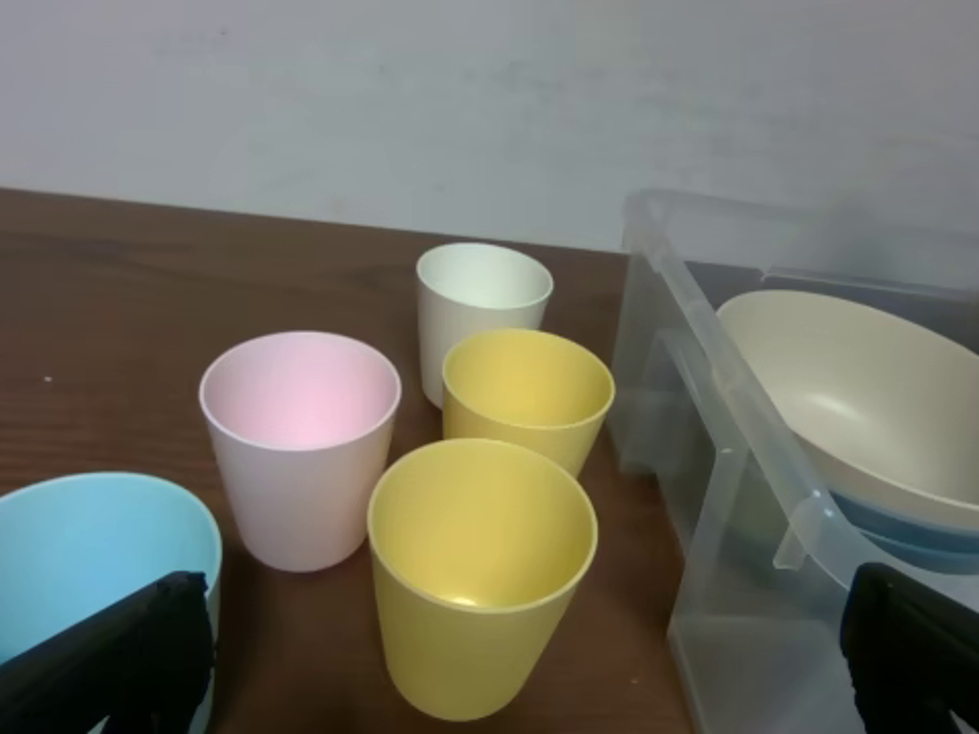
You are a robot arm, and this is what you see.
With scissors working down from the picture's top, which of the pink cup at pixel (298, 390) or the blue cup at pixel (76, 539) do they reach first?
the pink cup
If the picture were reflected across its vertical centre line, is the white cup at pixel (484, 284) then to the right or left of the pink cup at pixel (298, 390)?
left
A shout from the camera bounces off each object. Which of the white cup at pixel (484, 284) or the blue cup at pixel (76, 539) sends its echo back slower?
the white cup
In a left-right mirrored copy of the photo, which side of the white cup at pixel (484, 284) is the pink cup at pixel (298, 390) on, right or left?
right
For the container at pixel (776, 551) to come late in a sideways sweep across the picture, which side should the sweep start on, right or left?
left
